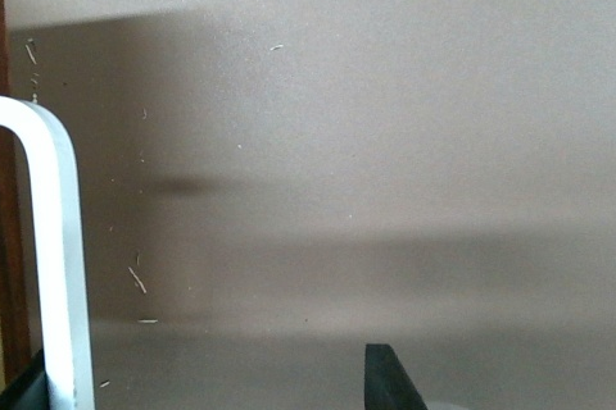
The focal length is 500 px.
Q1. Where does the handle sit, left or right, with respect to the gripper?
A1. Left

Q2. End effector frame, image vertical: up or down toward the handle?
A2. Up

